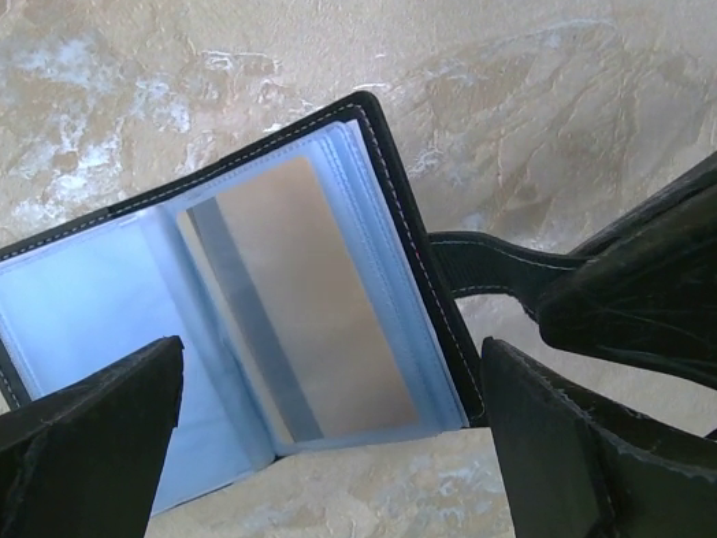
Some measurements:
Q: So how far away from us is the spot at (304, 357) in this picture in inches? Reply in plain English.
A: The depth is 6.5 inches.
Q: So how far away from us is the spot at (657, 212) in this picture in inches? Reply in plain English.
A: The depth is 3.8 inches.
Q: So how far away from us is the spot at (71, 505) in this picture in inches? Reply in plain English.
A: The depth is 3.5 inches.
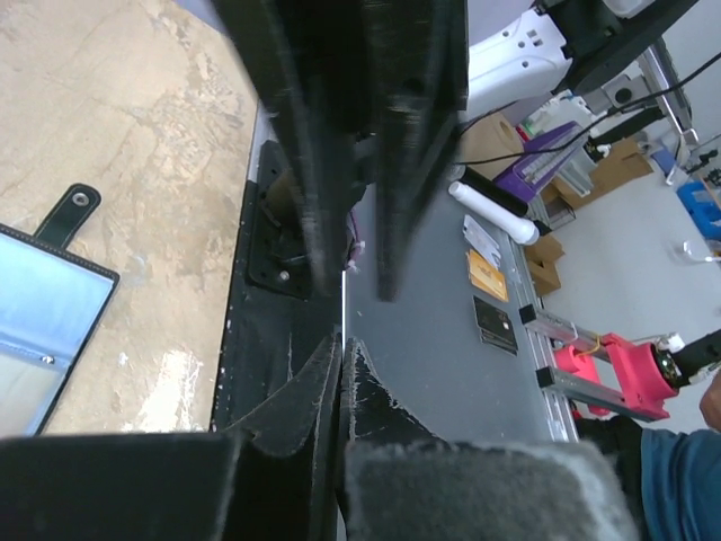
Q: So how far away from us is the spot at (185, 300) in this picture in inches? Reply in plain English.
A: The depth is 14.5 inches.
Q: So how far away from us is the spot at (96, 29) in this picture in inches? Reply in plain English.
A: The depth is 17.3 inches.
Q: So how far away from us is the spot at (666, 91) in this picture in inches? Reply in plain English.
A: The depth is 19.4 inches.
